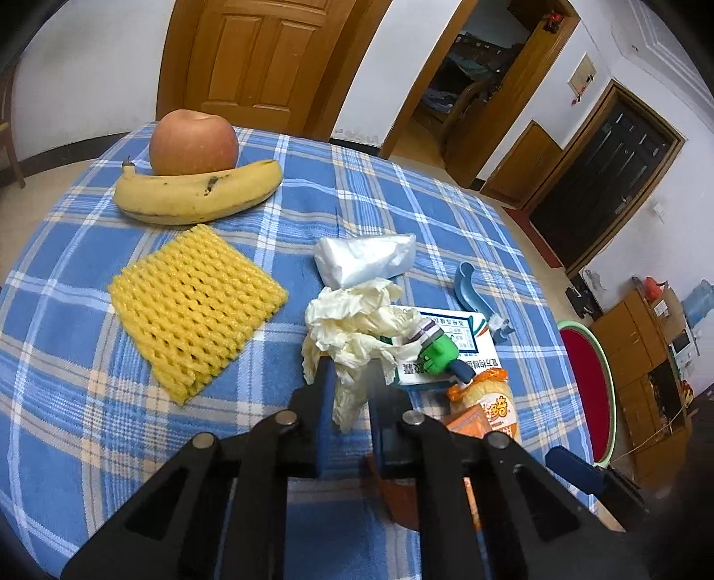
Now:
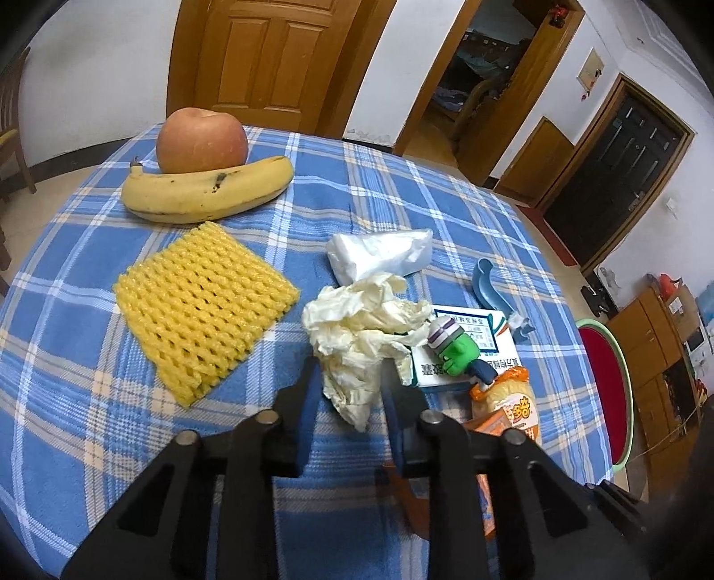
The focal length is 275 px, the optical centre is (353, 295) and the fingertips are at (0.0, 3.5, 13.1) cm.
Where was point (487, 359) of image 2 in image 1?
[467, 359]
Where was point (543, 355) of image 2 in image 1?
[523, 356]
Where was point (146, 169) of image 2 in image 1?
[138, 170]
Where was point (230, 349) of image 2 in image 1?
[222, 348]
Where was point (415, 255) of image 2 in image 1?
[399, 259]
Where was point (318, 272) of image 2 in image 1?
[305, 275]
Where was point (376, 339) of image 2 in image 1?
[367, 342]
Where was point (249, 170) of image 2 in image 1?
[240, 174]
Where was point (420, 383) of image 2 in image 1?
[402, 382]
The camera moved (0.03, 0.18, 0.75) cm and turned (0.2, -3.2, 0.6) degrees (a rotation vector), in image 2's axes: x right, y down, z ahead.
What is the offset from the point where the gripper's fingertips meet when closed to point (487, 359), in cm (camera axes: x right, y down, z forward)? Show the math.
Same point in image 1: (467, 359)
Lens distortion: too large to triangulate
Depth by eye ≈ 14.9 cm
Right of the camera ≈ 8.1 cm
Down from the camera ≈ 3.9 cm
From the fingertips = (right, down, depth) − fingertips = (8.1, 3.9, 14.9) − (0.0, 3.5, 13.1) = (8.1, 0.4, 1.8) cm
Would the fingertips close on that exact spot? no
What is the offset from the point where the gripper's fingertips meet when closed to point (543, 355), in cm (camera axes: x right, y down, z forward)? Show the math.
Same point in image 1: (523, 356)
Lens distortion: too large to triangulate
Depth by eye ≈ 19.7 cm
Right of the camera ≈ 16.8 cm
Down from the camera ≈ 5.4 cm
From the fingertips = (right, down, depth) − fingertips = (16.8, 5.4, 19.7) − (0.0, 3.5, 13.1) = (16.8, 1.9, 6.6) cm
Would the fingertips close on that exact spot? no
